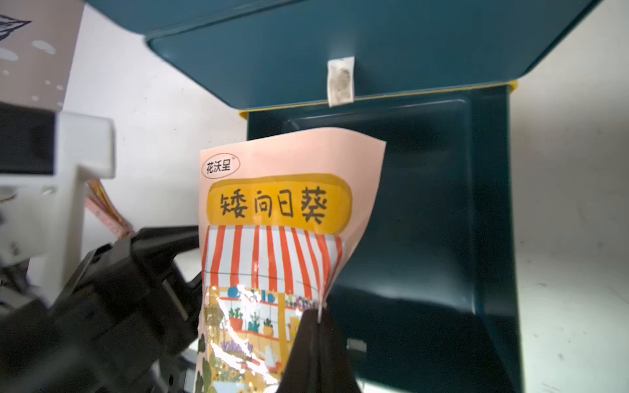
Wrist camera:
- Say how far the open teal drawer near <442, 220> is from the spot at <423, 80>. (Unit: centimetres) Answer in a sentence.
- The distance is about 11.7cm.
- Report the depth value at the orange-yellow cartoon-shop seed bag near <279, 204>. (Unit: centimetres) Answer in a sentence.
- The orange-yellow cartoon-shop seed bag near <279, 204> sits about 9.3cm away.
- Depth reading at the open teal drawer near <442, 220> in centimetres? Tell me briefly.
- 19.4cm from the camera.
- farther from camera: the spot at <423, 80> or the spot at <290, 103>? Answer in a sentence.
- The spot at <290, 103> is further.
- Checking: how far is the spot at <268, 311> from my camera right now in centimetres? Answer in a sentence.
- I'd say 8.7cm.
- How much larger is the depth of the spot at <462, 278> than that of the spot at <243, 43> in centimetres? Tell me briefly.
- Approximately 8.1cm.
